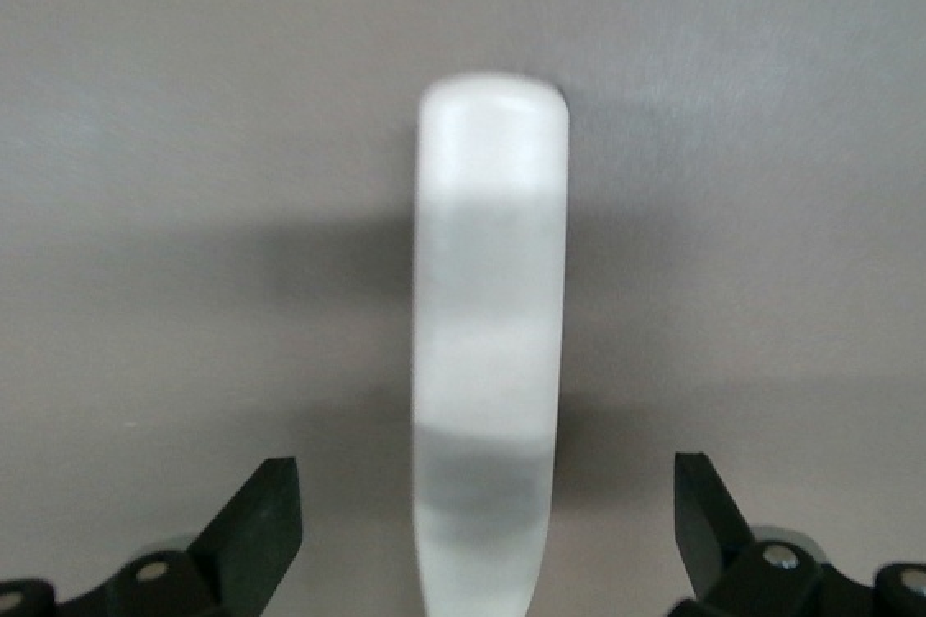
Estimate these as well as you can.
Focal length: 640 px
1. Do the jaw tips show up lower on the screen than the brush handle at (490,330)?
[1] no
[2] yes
2
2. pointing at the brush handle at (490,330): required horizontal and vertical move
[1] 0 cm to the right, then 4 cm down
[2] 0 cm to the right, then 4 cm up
2
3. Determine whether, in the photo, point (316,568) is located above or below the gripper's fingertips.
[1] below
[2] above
1
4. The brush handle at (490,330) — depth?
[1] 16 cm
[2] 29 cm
1
